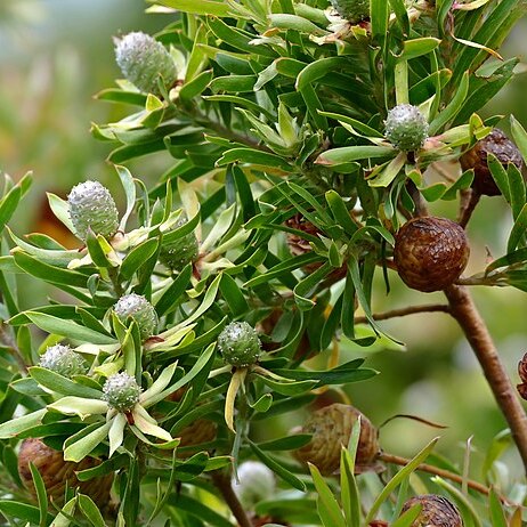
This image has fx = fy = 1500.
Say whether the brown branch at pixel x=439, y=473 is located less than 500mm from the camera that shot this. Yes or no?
no
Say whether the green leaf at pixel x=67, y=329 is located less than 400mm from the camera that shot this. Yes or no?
no
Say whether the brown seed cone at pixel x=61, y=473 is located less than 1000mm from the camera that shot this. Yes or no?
yes
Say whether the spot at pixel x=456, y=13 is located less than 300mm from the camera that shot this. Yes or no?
no
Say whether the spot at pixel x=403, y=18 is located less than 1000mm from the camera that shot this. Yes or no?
yes
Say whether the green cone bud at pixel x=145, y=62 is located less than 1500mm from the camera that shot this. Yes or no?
yes
